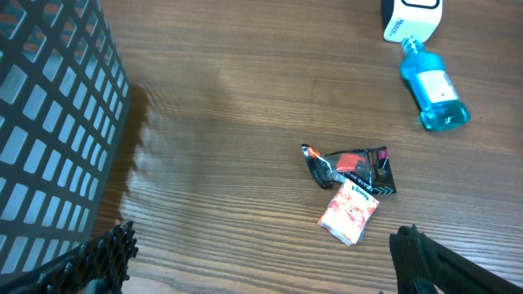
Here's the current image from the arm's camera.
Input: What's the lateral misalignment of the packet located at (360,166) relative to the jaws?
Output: Right 14.3 centimetres.
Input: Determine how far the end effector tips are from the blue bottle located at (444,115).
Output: 44.4 centimetres.
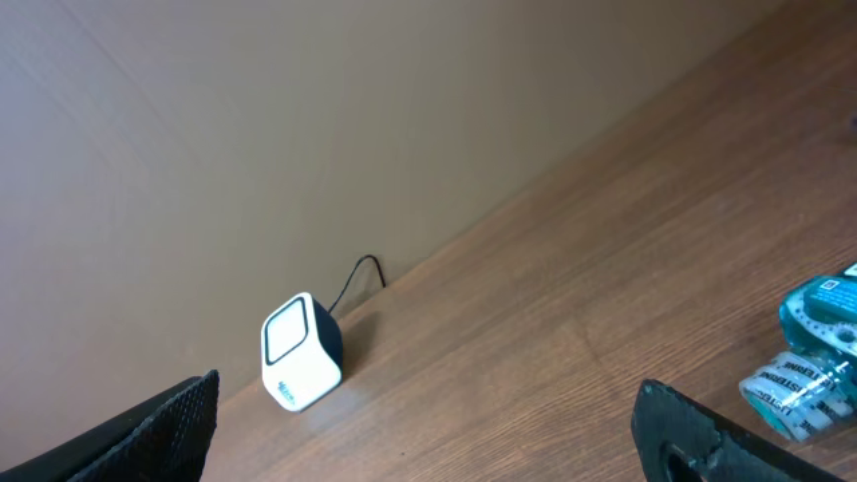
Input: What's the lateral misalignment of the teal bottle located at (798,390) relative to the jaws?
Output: Right 16.1 centimetres.
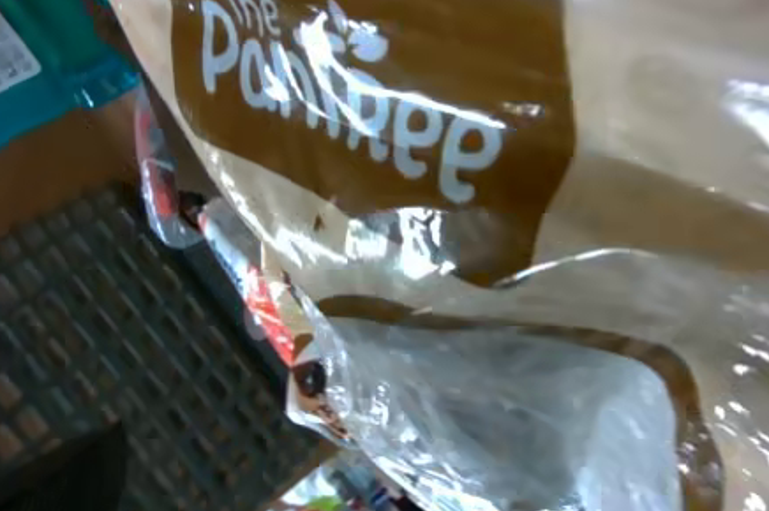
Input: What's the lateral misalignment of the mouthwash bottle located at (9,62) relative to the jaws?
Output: Left 15.2 centimetres.
